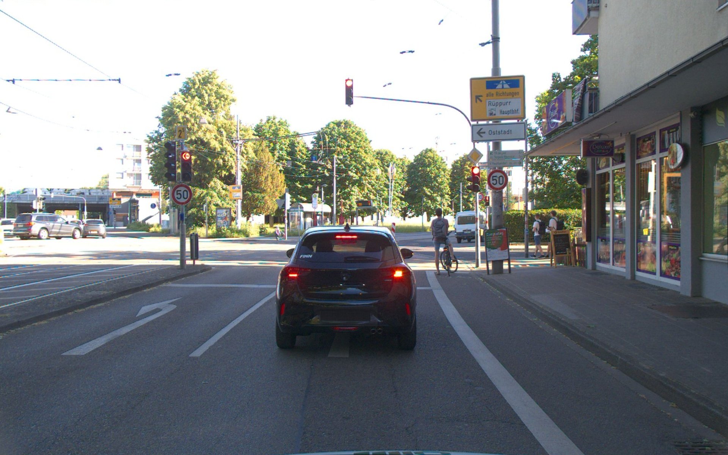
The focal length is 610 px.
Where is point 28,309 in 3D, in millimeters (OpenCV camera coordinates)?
(-5302, 1267, 9509)

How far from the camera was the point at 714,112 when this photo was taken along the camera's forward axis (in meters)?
10.2

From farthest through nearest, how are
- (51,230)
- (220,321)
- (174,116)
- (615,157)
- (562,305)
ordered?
(174,116) > (51,230) > (615,157) > (562,305) > (220,321)

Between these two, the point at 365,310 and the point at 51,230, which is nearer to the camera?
the point at 365,310

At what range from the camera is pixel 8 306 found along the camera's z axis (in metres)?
10.7

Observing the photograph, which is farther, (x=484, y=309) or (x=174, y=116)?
(x=174, y=116)

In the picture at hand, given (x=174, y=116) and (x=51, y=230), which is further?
(x=174, y=116)

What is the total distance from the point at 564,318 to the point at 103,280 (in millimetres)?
11609

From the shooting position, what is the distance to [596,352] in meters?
7.31

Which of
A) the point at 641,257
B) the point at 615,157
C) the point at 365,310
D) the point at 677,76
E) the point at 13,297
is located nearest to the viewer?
the point at 365,310

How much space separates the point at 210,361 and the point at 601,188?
13141 millimetres

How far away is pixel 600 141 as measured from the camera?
45.4ft

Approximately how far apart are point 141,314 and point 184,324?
136 cm

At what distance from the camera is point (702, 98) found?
9.94 metres

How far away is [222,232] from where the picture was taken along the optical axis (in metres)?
55.7

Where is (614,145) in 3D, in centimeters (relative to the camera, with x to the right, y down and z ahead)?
(611, -187, 1530)

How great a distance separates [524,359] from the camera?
6.86m

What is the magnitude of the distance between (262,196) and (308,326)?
5673cm

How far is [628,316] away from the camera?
28.8ft

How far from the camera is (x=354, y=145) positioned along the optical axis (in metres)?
74.8

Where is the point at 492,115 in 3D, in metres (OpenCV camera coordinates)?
(3.50, -2.95, 17.53)

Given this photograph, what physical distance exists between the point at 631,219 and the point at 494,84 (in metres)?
5.73

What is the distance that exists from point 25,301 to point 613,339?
10178 millimetres
